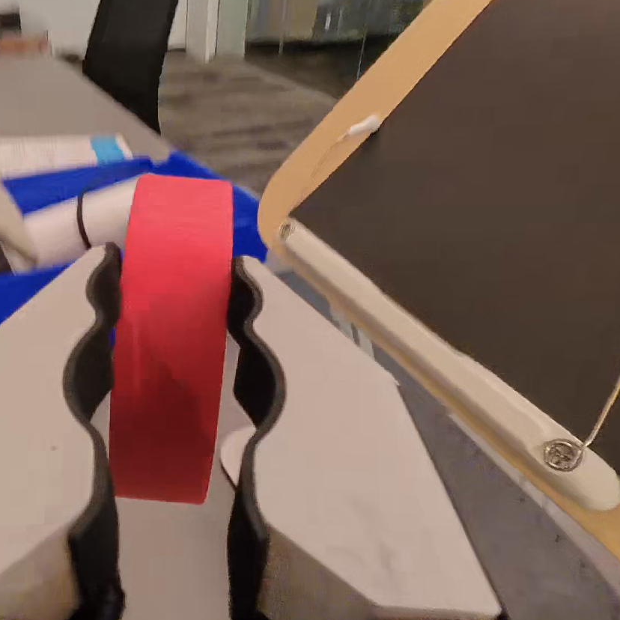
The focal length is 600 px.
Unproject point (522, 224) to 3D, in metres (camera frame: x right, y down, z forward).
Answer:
(0.091, -0.039, 0.306)

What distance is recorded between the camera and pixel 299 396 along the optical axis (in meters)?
0.092

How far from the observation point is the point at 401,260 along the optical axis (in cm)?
32.8

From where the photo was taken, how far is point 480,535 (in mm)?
77

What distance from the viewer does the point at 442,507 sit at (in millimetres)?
79

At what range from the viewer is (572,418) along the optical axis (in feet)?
0.822

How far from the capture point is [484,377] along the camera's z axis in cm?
25.8

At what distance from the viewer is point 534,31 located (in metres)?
0.365

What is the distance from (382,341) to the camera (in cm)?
30.4

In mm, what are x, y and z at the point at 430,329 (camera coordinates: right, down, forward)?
(51, 9, 298)

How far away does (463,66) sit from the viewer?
37.9 cm
